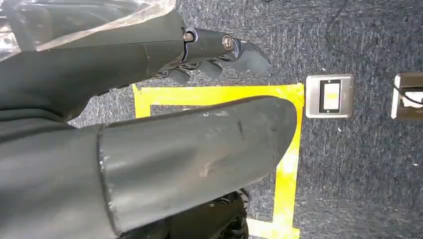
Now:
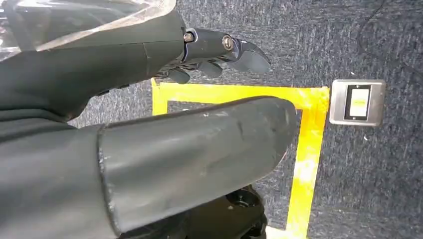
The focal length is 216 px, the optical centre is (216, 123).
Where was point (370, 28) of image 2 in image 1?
[337, 26]
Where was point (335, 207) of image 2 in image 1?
[317, 196]
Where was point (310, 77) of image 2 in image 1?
[285, 75]
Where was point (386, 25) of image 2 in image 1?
[350, 23]
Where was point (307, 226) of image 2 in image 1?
[292, 216]
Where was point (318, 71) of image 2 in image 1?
[292, 69]
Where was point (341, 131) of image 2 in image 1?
[317, 124]
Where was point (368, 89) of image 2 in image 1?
[338, 84]
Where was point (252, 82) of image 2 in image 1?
[231, 82]
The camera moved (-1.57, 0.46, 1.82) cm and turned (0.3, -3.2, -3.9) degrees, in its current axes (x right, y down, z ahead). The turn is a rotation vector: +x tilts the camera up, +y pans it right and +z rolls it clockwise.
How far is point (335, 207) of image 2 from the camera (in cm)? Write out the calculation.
Match in image 1: (317, 196)
Lens distortion: small
Without the rotation = (317, 196) rotated by (-0.3, 3.2, 3.9) degrees = (327, 207)
Disparity in x = 327 - 335 = -8 px, too small to triangulate
Depth by eye: about 58.5 cm
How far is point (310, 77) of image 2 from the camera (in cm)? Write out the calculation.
Match in image 1: (285, 75)
Lens distortion: small
Without the rotation = (285, 75) rotated by (-0.3, 3.2, 3.9) degrees = (302, 81)
Disparity in x = 302 - 310 = -8 px, too small to triangulate
Depth by eye: about 57.4 cm
